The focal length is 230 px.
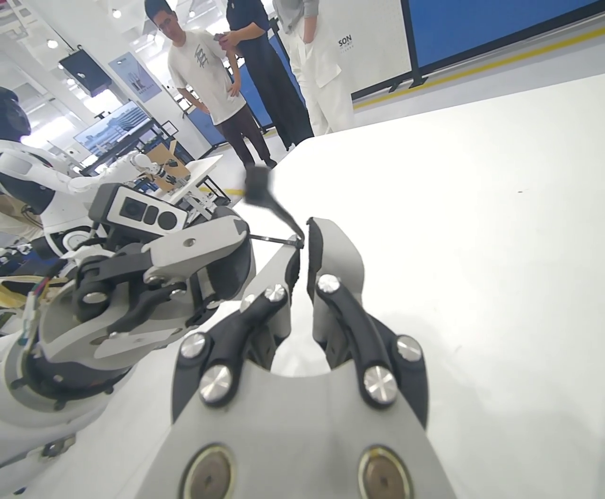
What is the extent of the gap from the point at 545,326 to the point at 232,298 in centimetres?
21.2

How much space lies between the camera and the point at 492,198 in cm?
23.4

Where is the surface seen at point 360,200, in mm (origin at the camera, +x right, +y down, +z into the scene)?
(86, -60, 342)

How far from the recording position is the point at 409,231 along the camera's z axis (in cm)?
25.8

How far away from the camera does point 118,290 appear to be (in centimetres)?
10.5

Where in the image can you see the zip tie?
[284,216]

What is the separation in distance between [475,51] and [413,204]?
7.507ft

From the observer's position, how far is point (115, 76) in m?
3.346

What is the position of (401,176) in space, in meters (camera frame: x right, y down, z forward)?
(0.146, -0.095, 0.333)

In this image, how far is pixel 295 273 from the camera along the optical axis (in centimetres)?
10.8

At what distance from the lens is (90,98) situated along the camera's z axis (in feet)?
11.194

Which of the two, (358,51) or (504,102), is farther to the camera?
(358,51)

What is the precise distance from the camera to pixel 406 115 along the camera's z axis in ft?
5.675

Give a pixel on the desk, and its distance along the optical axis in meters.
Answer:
(473,212), 0.234 meters

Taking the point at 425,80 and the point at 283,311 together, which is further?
the point at 425,80

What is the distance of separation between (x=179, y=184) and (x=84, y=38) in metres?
3.947

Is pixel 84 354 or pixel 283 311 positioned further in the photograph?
pixel 84 354

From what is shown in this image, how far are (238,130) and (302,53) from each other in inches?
39.36

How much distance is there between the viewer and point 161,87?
145.86 inches
